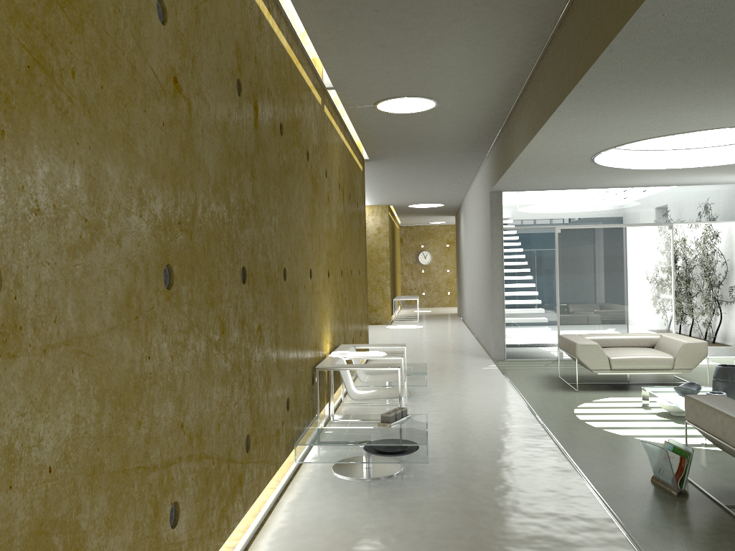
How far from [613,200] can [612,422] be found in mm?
5107

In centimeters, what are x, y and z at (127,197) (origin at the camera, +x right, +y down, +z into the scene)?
(-78, -25, 208)

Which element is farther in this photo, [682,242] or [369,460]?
[682,242]

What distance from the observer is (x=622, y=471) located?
450cm

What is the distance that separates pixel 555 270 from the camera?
10124mm

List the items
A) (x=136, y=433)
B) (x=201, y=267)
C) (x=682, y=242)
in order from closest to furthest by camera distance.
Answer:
(x=136, y=433) < (x=201, y=267) < (x=682, y=242)

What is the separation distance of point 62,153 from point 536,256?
360 inches

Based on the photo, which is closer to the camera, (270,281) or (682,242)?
(270,281)

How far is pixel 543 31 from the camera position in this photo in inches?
196

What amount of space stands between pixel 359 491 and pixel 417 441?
1.65 ft

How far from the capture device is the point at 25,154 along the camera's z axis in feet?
5.09

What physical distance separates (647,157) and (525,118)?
2559mm

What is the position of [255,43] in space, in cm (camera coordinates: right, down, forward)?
(-66, -136, 374)

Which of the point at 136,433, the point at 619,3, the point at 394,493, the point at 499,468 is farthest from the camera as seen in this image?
the point at 499,468

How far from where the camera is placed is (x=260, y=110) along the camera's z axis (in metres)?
3.84

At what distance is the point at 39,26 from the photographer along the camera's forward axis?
162 cm

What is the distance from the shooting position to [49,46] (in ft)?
5.46

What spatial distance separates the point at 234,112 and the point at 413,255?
72.9 feet

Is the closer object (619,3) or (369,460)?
(619,3)

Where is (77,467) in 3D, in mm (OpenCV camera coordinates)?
(-797, 527, 1747)

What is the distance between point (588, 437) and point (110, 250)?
15.2 ft

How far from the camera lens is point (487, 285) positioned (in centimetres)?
1088

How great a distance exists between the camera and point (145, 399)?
85.8 inches
